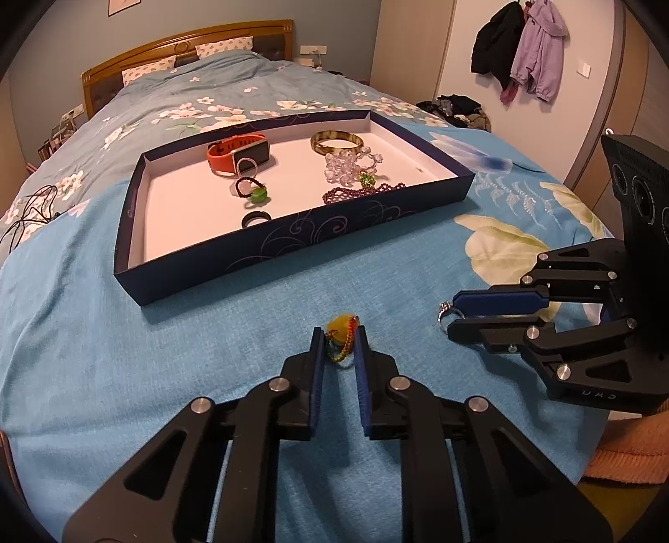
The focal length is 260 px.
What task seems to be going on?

Sorting jewellery

Does the spot at pixel x=164, y=159 sit beyond the 51 cm mark from the camera?

nope

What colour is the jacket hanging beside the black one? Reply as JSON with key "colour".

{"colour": "light purple"}

How far does the camera sit from the orange watch near x=233, y=154? Report lengths in centimeters.

20.3 cm

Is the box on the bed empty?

No, it holds several items.

Distance from the orange watch near x=233, y=154 to the spot at pixel x=228, y=98? Report lengths in centimeters.

75.6 cm

